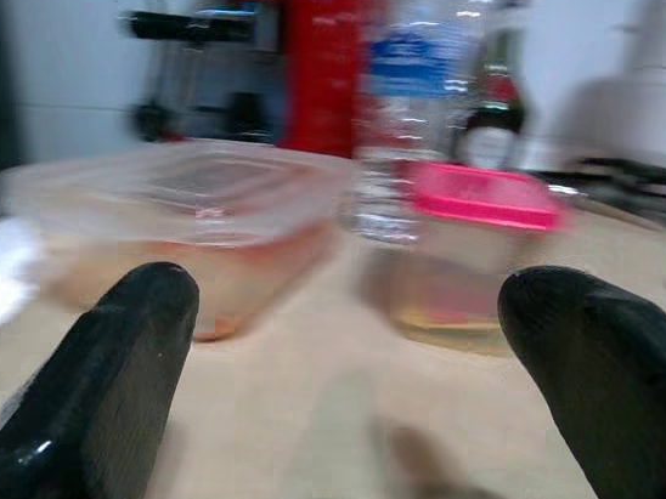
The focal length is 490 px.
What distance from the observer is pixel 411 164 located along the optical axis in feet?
1.108

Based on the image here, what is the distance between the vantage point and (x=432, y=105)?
0.326 metres

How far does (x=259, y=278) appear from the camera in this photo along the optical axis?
0.750ft

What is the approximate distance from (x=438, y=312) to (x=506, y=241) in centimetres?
4.4

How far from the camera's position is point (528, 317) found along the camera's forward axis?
0.318 ft

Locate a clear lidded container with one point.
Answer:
[185, 232]

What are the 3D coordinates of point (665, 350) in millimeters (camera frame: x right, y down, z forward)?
(43, 13, 67)

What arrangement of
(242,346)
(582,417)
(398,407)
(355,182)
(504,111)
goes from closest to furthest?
1. (582,417)
2. (398,407)
3. (242,346)
4. (355,182)
5. (504,111)

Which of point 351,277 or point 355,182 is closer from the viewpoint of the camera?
point 351,277

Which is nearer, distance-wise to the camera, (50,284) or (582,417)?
(582,417)

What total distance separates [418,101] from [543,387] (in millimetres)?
261

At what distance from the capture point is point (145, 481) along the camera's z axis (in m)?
0.074

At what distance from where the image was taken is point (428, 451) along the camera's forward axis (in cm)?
15.9

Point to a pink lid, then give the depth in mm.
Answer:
(485,194), 215 mm

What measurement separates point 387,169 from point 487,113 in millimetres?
283

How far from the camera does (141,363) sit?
6.9 centimetres

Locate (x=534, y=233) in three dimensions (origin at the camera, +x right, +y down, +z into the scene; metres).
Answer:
(0.078, -0.006, 0.196)

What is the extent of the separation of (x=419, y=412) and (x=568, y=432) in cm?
9.4

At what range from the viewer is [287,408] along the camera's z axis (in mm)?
171

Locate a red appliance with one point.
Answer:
(312, 49)

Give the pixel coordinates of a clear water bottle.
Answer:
(404, 109)
